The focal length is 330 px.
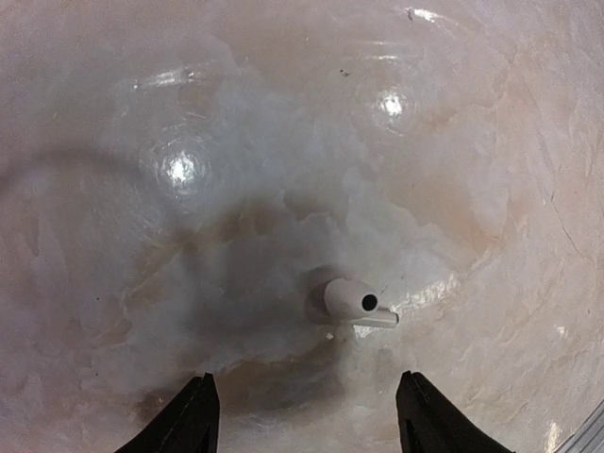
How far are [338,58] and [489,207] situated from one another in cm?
8.8

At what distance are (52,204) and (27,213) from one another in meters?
0.012

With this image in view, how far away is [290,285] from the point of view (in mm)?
111

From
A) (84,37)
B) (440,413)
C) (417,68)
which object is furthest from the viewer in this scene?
(417,68)

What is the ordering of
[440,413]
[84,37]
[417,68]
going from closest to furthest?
[440,413], [84,37], [417,68]

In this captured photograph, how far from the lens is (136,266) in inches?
3.91

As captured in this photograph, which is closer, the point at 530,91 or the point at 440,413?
the point at 440,413

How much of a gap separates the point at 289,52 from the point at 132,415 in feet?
0.475

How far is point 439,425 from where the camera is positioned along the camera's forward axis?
6.3 cm

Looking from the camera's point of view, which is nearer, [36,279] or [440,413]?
[440,413]

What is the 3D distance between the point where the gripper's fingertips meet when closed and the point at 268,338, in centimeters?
2.4

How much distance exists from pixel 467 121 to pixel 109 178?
139mm

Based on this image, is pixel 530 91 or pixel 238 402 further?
pixel 530 91

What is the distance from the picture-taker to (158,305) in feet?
0.332

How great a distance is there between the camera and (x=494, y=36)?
5.03 inches

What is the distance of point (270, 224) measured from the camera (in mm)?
108

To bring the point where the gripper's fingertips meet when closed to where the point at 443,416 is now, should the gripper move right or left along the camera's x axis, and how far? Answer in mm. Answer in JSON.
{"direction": "right", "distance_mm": 32}

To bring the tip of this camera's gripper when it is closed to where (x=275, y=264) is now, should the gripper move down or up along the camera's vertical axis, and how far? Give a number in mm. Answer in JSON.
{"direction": "up", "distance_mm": 38}

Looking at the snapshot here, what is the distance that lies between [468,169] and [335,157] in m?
0.059

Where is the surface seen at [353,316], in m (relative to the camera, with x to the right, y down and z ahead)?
(0.017, 0.031, 0.110)

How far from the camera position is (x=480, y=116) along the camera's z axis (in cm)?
12.6

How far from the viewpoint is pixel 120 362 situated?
9.9 centimetres

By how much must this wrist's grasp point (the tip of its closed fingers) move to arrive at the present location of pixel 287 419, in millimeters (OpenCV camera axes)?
(-7, 23, 18)

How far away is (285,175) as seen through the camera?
10.9 cm

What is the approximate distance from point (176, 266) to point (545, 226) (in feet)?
0.551

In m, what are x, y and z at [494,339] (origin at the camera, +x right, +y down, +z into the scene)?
(0.091, 0.053, 0.133)

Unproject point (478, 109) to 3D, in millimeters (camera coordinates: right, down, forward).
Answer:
(76, -51, 126)
